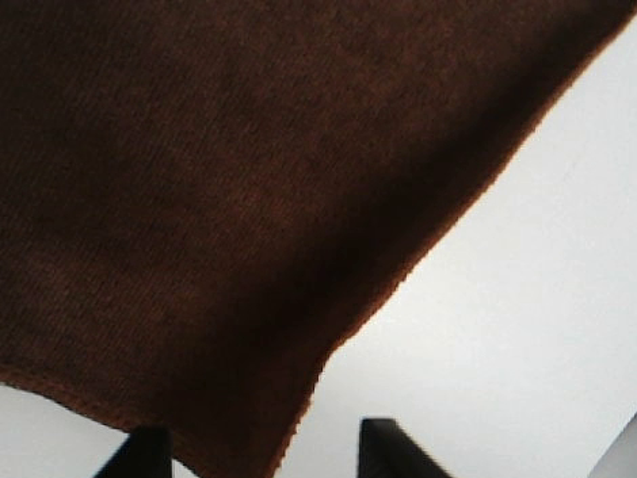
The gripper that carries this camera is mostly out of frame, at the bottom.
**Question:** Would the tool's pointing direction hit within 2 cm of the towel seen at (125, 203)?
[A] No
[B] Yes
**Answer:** A

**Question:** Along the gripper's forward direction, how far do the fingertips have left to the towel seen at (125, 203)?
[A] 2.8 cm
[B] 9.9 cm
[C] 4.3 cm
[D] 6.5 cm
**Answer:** C

